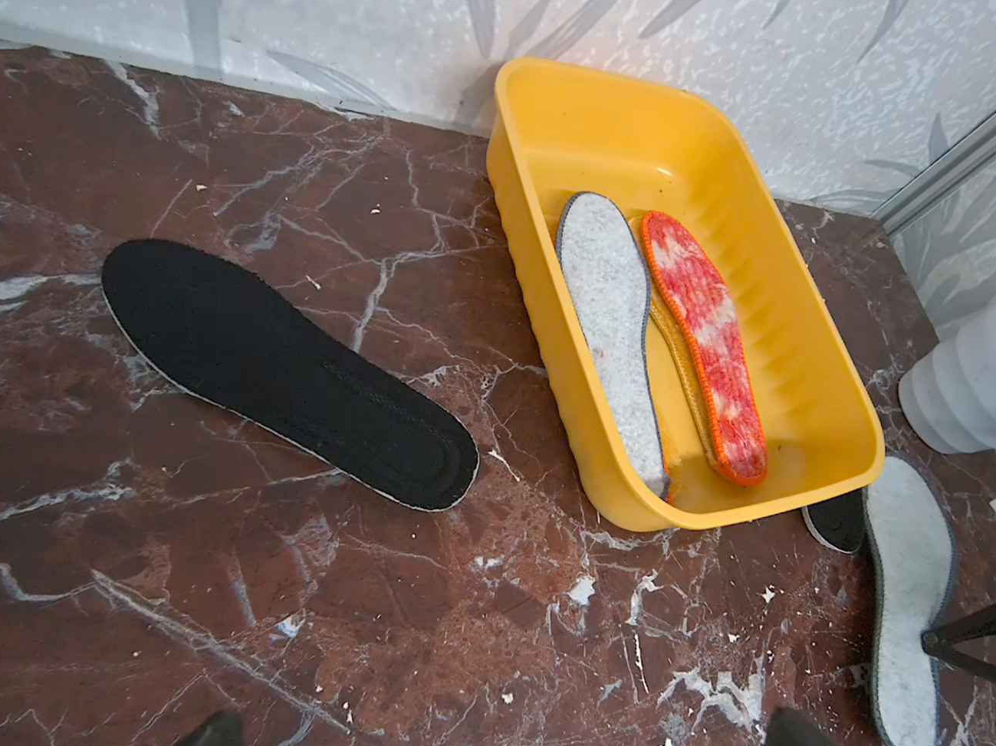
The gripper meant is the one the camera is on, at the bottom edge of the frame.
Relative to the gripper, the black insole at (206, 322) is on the left.
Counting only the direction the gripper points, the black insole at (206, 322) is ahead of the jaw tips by 23.2 cm.
